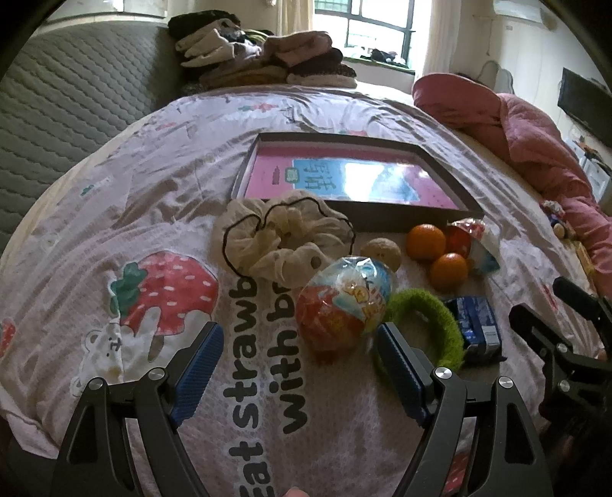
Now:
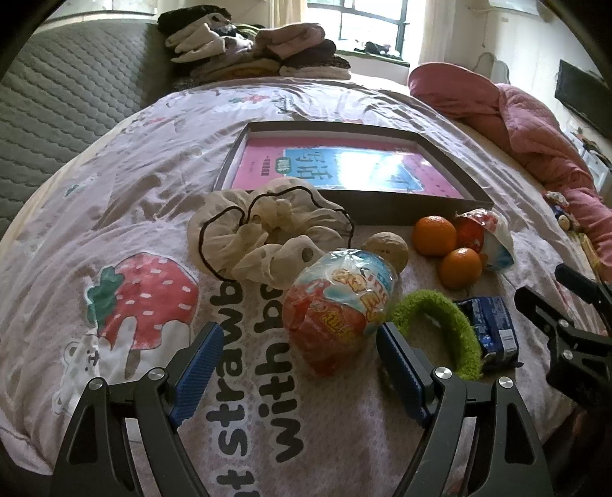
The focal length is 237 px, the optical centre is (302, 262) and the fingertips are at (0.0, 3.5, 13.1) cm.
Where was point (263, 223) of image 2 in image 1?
[276, 229]
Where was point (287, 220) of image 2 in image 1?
[296, 227]
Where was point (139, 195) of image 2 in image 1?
[157, 198]
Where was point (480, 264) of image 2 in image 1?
[466, 268]
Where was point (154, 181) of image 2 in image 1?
[171, 185]
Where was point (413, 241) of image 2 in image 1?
[406, 246]
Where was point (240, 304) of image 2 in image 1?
[255, 297]
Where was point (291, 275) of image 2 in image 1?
[299, 276]
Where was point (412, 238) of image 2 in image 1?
[406, 244]
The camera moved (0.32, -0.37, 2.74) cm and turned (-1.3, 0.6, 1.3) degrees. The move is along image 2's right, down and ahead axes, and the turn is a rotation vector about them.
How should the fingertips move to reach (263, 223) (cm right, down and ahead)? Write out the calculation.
Same point in image 1: (276, 229)
Lens distortion: small
Without the rotation = (276, 229) rotated by (1.3, -0.6, -1.3) degrees = (273, 224)
Shift in x = 273 - 263 = 10 px
Pixels from centre = 273 - 302 = -29 px
Depth = (focal length * move right - pixels from centre * move ahead) / shift = (237 * 0.32 - (-29) * 2.74) / 10 = (75.84 - (-79.46)) / 10 = 155.3 / 10 = 15.5 cm
Right of the camera = (x - centre x) * depth / focal length = (263 - 302) * 15.5 / 237 = -2.6 cm
Down from the camera = (y - centre y) * depth / focal length = (223 - 262) * 15.5 / 237 = -2.6 cm
From the fingertips = (right, down, depth) - fingertips = (-2.6, -2.6, 15.5) - (0.0, 3.5, 13.1) = (-2.6, -6.1, 2.4) cm
Between the fingers? no
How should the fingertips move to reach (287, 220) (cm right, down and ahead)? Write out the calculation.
Same point in image 1: (296, 227)
Lens distortion: small
Without the rotation = (296, 227) rotated by (1.3, -0.6, -1.3) degrees = (293, 222)
Shift in x = 293 - 287 = 6 px, too small to triangulate
Estimated depth ≈ 16.4 cm
Right of the camera = (x - centre x) * depth / focal length = (287 - 302) * 16.4 / 237 = -1.0 cm
Down from the camera = (y - centre y) * depth / focal length = (220 - 262) * 16.4 / 237 = -2.9 cm
From the fingertips = (right, down, depth) - fingertips = (-1.0, -2.9, 16.4) - (0.0, 3.5, 13.1) = (-1.0, -6.4, 3.3) cm
Between the fingers? no
